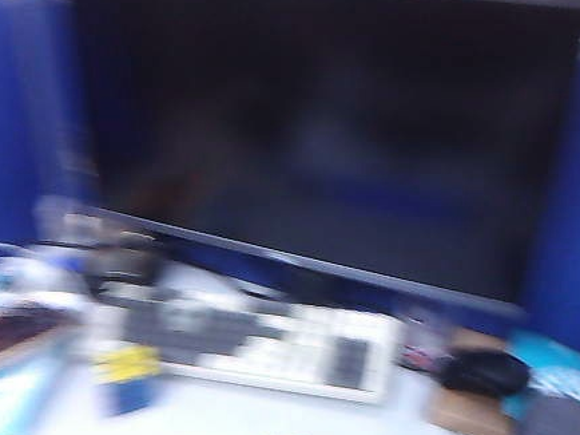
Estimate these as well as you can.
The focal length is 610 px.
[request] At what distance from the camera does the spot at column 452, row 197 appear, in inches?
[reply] Approx. 25.1 inches
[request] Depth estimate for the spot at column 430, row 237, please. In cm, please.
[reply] Approx. 67.4 centimetres
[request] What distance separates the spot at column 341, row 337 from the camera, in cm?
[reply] Approx. 86.3 centimetres
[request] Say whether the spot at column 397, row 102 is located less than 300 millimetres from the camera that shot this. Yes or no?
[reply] No
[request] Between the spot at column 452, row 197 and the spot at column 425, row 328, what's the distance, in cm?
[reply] Approx. 27.4 centimetres
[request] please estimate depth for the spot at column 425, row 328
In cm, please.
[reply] Approx. 84.5 centimetres
